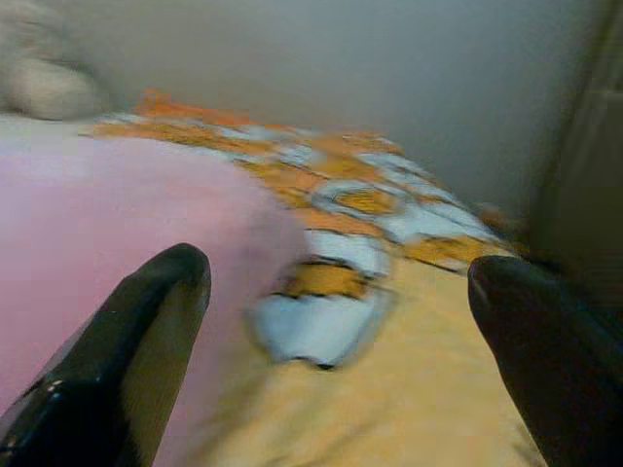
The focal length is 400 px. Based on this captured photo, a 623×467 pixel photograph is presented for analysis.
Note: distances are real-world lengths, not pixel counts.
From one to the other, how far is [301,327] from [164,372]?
302 millimetres

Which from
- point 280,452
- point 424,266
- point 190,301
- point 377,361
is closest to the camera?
point 190,301

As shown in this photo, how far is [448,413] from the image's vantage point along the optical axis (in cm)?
30.4

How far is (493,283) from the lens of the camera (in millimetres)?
91

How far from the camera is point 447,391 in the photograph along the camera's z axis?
0.322 m

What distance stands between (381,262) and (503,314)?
0.431 meters

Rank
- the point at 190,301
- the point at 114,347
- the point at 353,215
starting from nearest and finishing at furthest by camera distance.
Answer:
the point at 114,347 < the point at 190,301 < the point at 353,215

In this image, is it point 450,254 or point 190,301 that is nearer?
point 190,301

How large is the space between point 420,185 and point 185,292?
0.842m

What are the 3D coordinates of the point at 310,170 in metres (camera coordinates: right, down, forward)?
(-0.006, -0.134, 0.880)

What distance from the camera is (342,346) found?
35.4 cm

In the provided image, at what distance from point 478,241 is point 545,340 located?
57.8 centimetres

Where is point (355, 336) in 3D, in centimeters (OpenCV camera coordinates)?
(4.0, 9.8, 36.8)

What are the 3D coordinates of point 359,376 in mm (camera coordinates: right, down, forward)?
(39, 120, 326)

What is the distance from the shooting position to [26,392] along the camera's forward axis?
57 mm

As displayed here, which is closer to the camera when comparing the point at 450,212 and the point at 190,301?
the point at 190,301

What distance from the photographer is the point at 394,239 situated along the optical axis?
589 mm

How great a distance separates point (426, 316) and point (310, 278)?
0.130 meters

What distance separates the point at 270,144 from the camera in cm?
107.0

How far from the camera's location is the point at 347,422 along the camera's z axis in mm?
285

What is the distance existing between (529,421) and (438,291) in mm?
397

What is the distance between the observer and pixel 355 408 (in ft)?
0.974
